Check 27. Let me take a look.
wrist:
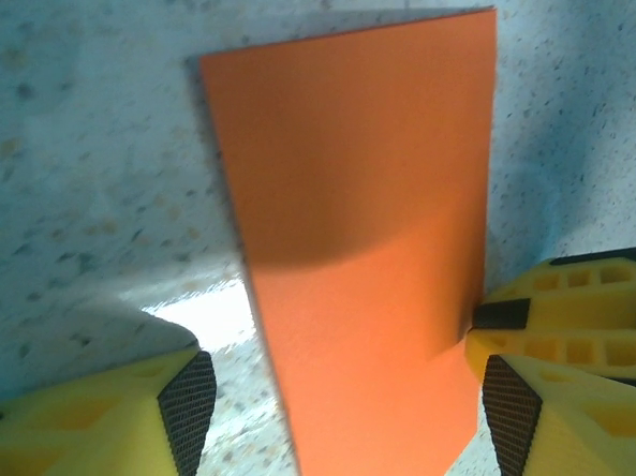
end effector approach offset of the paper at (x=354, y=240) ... 3 cm
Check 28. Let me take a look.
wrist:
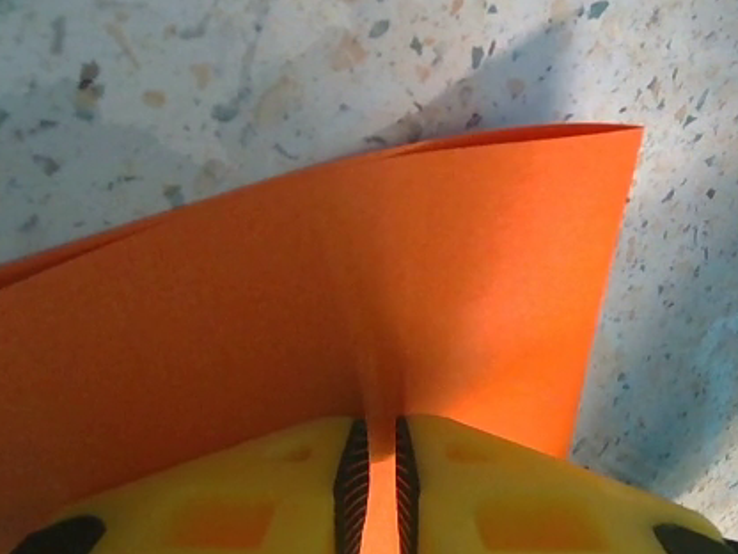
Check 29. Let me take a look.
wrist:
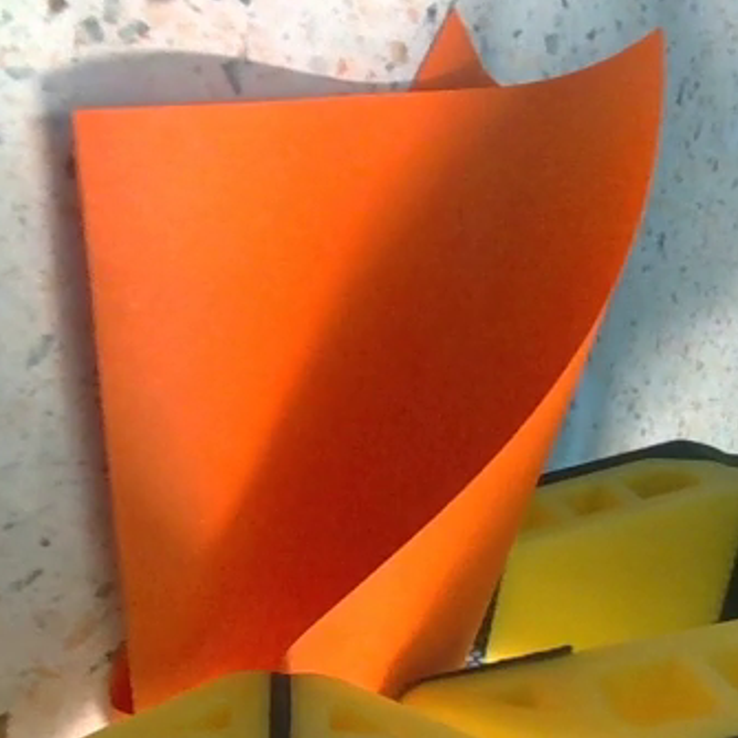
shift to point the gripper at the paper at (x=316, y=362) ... 0 cm to the right, 3 cm up
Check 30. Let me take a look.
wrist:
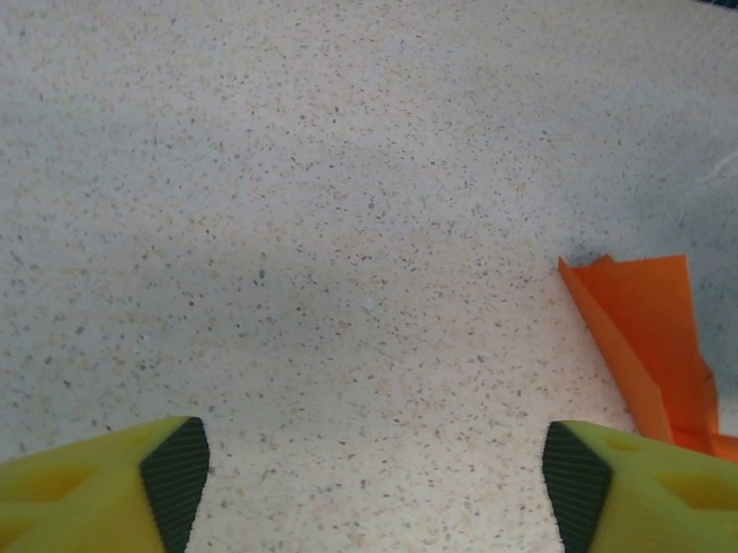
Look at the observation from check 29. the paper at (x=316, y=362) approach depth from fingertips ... 3 cm
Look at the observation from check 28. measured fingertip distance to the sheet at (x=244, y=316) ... 3 cm
